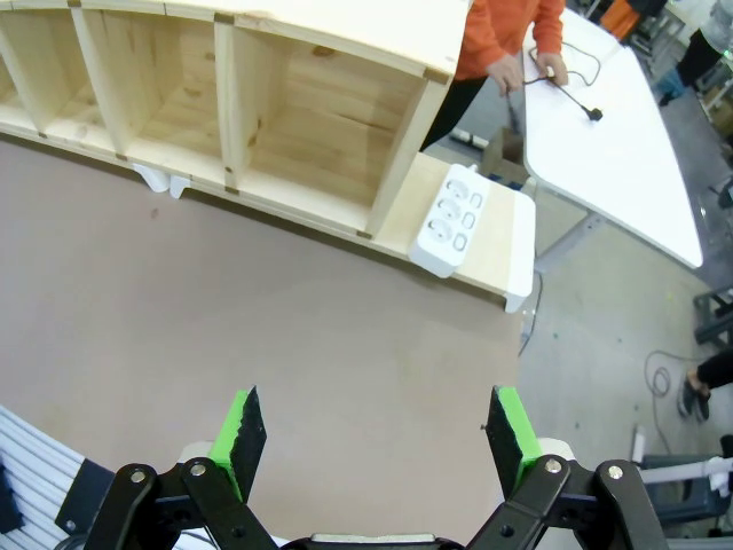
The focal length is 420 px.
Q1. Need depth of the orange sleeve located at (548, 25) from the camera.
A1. Approximately 92.0 cm

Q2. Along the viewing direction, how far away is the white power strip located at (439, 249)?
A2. Approximately 53.1 cm

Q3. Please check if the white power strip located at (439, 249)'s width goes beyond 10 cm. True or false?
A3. False

